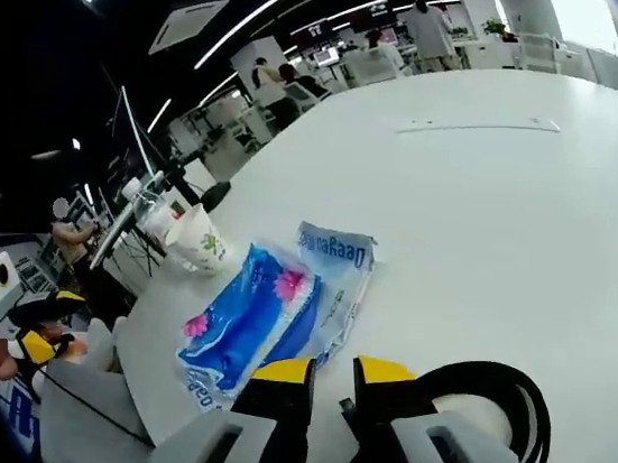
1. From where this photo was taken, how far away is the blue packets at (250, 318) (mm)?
186 mm
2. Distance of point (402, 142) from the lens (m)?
0.335 m
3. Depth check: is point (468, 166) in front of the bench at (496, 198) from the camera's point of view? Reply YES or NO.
NO
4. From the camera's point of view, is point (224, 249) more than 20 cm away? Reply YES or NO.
YES
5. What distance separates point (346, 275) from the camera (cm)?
18.3 cm
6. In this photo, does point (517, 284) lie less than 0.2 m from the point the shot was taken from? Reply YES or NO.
YES
